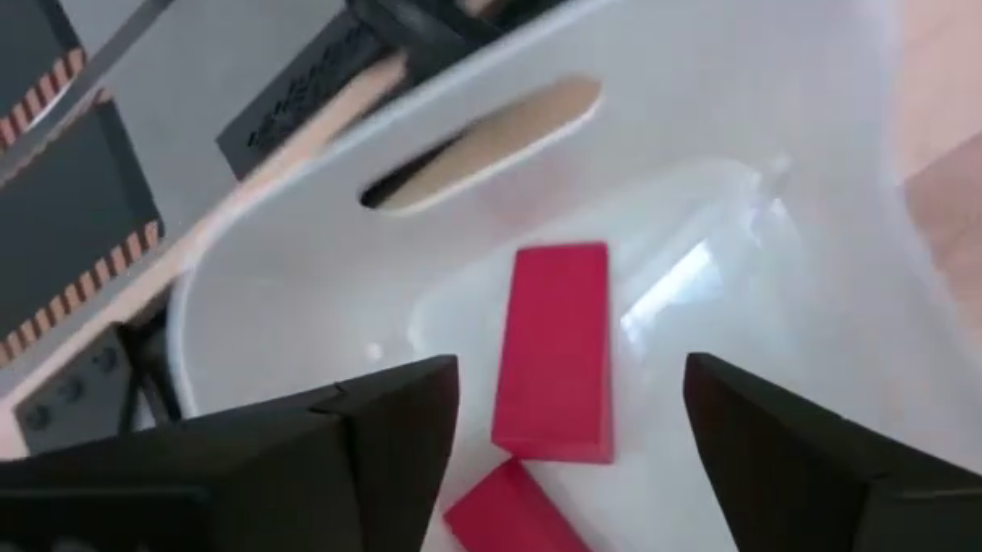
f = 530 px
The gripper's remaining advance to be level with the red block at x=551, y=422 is 32 mm.
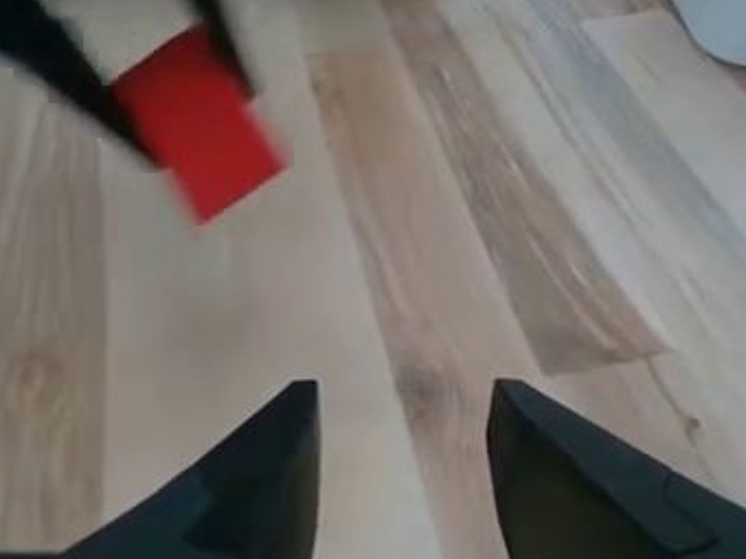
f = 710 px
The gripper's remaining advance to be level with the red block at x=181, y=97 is 105 mm.
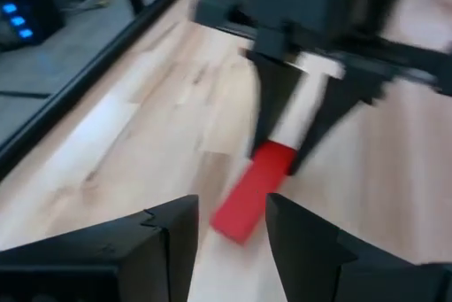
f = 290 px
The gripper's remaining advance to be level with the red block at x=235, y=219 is 62 mm.
